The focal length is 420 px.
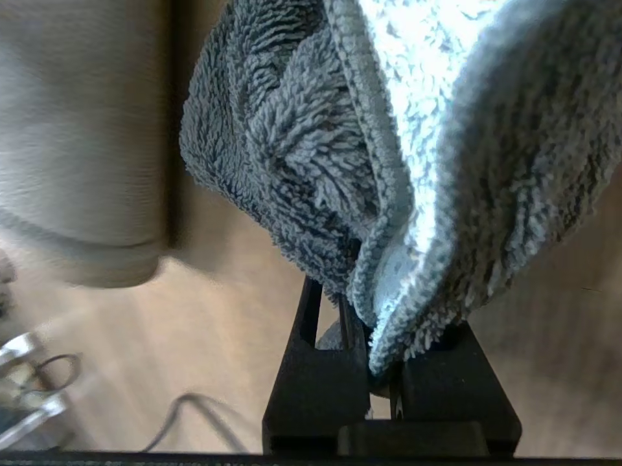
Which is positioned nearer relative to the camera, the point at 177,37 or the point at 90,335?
the point at 177,37

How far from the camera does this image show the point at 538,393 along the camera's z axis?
6.18 inches

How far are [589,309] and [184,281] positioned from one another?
0.247 metres

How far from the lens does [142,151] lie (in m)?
0.211

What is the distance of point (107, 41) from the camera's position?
169mm

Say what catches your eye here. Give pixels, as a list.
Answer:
- grey cloth (410, 142)

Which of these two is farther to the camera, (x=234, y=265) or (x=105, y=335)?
(x=105, y=335)

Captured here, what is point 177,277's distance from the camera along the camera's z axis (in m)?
0.305

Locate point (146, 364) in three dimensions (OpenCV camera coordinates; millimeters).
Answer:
(-171, 138, 442)

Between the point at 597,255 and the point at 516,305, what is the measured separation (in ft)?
0.113

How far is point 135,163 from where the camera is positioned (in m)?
0.211

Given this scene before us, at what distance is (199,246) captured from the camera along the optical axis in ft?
0.870

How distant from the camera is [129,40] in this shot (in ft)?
0.571

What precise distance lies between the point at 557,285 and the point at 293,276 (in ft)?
0.409

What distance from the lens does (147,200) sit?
23.0 centimetres

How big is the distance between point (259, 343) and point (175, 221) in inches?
3.75

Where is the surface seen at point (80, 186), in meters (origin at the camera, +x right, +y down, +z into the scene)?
(-0.108, -0.022, 0.201)

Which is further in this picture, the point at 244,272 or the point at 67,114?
the point at 244,272
